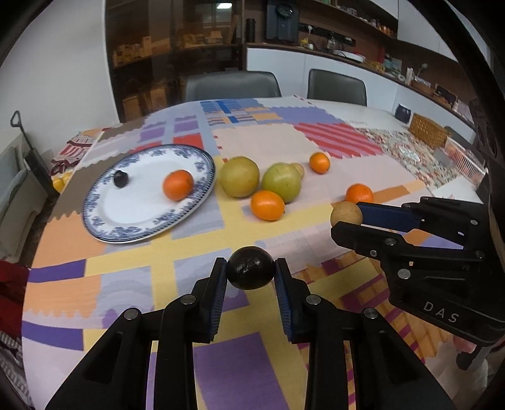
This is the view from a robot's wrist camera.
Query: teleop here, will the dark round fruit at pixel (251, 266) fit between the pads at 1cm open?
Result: no
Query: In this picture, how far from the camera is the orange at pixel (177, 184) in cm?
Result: About 21.5cm from the camera.
